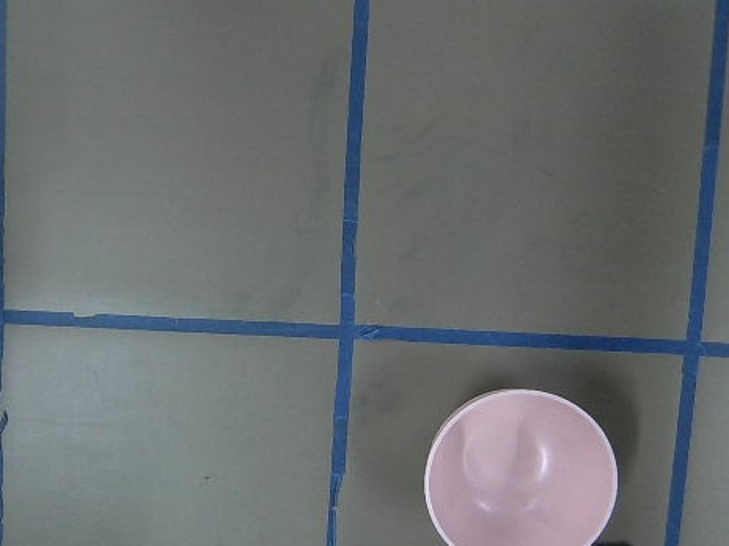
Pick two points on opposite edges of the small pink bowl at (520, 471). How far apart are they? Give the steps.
Actual size ≈ 12.0 cm
Edges: (424, 481), (616, 481)
Size in the image = 616 - 424 = 192 px
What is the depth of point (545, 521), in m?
0.496
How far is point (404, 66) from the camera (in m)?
0.481
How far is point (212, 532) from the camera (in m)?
0.524
